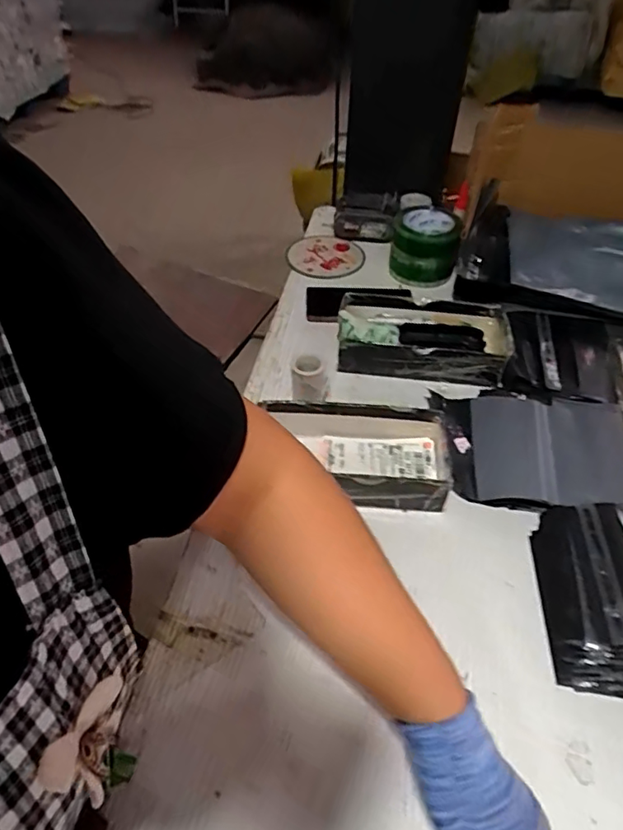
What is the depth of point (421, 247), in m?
0.857
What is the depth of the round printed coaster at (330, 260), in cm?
95.1
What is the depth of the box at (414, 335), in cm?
75.3
